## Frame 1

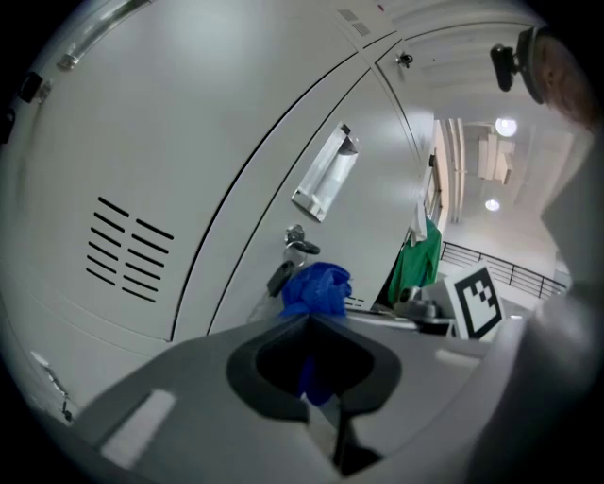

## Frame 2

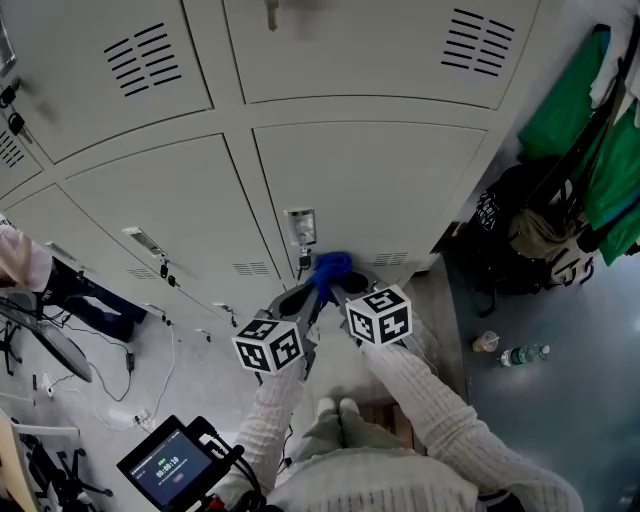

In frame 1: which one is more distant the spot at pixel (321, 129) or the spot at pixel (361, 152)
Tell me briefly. The spot at pixel (361, 152) is deeper.
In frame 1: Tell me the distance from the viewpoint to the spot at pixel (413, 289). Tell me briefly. It's 5 inches away.
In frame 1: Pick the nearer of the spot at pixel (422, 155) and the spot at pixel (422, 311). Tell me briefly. the spot at pixel (422, 311)
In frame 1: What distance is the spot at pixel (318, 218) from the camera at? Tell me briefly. That's 6 inches.
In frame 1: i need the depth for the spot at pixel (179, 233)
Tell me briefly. Around 3 inches.
